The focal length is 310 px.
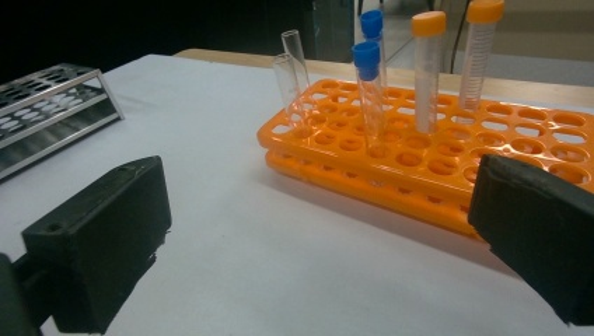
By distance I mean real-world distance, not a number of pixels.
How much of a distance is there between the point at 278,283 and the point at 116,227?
15.9 cm

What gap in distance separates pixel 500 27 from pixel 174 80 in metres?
1.325

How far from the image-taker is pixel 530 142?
0.214 metres

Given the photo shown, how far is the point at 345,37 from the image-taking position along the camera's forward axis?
6.475 ft

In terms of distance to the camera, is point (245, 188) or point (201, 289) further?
point (245, 188)

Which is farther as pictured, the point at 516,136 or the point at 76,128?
the point at 76,128

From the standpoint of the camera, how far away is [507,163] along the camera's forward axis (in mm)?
72

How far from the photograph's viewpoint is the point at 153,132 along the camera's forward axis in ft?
1.300

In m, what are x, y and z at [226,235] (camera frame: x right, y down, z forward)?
(-0.056, 0.055, 0.244)

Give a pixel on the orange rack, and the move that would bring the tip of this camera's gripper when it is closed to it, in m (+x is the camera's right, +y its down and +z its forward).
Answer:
[350, 179], offset (0.034, 0.003, 0.128)

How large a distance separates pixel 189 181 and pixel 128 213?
24.9 cm

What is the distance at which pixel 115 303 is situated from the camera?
6.4 cm

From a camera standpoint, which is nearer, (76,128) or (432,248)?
(432,248)

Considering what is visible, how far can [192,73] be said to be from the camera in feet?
1.812

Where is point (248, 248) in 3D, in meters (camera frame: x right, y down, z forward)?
(-0.037, 0.062, 0.232)

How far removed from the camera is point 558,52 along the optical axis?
118.1cm

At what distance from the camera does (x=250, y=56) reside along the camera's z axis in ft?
2.126

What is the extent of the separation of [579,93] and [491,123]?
0.234 meters
